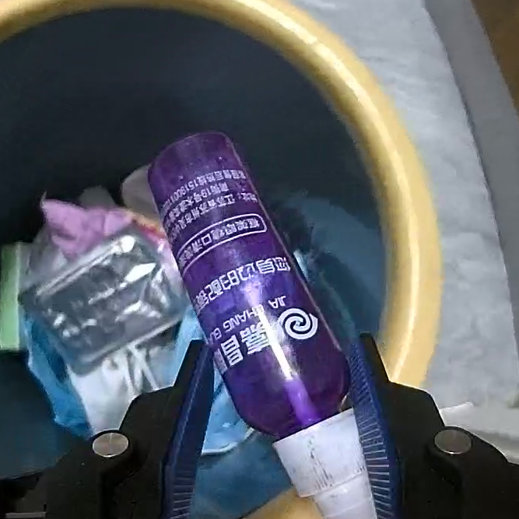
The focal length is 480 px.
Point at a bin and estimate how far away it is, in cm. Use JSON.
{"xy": [51, 92], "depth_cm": 22.7}
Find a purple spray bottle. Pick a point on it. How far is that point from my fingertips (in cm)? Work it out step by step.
Where the fingertips would meet: pixel (288, 368), depth ≈ 12.9 cm
Purple spray bottle: pixel (281, 362), depth ≈ 11.2 cm
Ahead = object depth − fingertip depth = 11.2 − 12.9 = -1.7 cm
Right of the fingertips ≈ -0.2 cm
Down from the fingertips ≈ -0.7 cm
Total distance = √(ahead² + right² + down²) = √((-1.7)² + (-0.2)² + (-0.7)²) = 1.8 cm
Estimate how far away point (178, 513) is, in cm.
7.3
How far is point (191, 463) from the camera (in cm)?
8.5
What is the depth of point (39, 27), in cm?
18.8
